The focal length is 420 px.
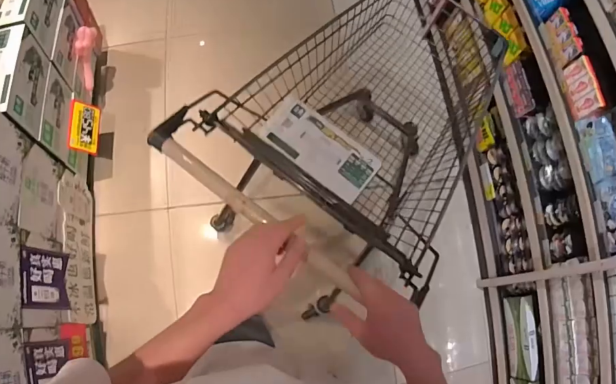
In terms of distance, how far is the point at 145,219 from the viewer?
4.869 ft

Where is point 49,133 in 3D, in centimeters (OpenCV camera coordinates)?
(-76.8, -17.9, 107.2)

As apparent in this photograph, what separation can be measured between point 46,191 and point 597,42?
5.296 feet

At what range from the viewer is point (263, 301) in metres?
0.487

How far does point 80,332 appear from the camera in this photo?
1104 millimetres

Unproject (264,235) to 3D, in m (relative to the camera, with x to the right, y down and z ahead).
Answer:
(-0.056, 0.055, 0.530)

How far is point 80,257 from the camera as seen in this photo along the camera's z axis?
49.52 inches

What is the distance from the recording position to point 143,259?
143.4cm

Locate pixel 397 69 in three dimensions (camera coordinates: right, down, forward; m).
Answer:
(0.273, -0.374, 1.218)

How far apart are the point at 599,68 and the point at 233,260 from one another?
1.085 meters

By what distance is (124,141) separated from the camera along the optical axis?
1.525 meters

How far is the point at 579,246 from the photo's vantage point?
1076 millimetres

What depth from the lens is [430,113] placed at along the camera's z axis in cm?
119.4

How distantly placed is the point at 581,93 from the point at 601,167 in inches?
8.85

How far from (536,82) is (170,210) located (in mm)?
1382

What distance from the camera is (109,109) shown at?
1548mm
